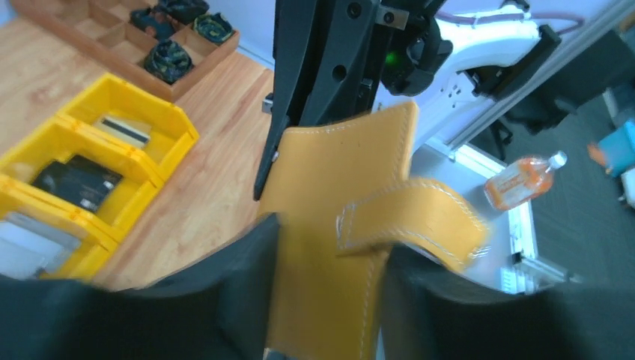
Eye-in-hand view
Query: What width must the gripper clear to close on the orange bottle?
A: 20.6cm
B: 10.3cm
Result: B: 10.3cm
Query: Quick one: depth of the orange bottle?
A: 81.6cm
B: 178.1cm
C: 37.4cm
D: 17.1cm
Result: A: 81.6cm
